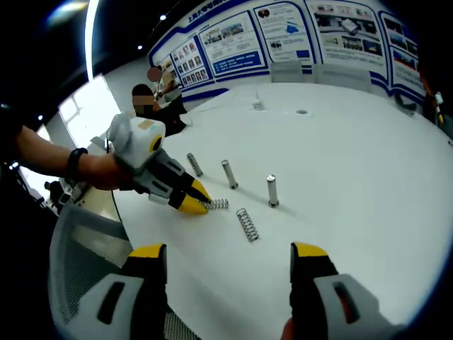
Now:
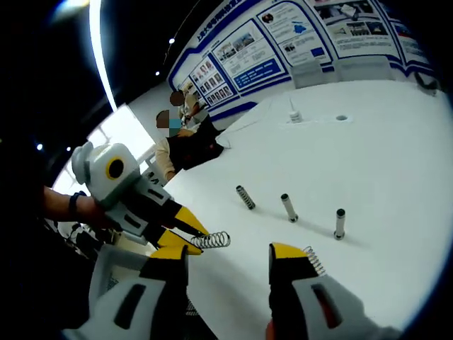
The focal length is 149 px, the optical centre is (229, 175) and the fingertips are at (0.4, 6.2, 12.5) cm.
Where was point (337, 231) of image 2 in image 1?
[271, 199]
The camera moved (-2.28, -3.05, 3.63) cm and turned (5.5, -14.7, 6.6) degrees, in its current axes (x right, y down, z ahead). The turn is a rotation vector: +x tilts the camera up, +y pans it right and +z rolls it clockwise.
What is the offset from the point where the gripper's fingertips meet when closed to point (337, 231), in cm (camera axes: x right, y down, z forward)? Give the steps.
Same point in image 1: (271, 199)
Lens distortion: too large to triangulate
Depth by eye: about 14.5 cm
Right of the camera: about 14.0 cm
Down from the camera: about 7.2 cm
Offset = (right, down, depth) - fingertips = (14.0, 7.2, 14.5) - (0.4, 6.2, 12.5) = (13.6, 1.0, 2.0) cm
Between the fingers? no
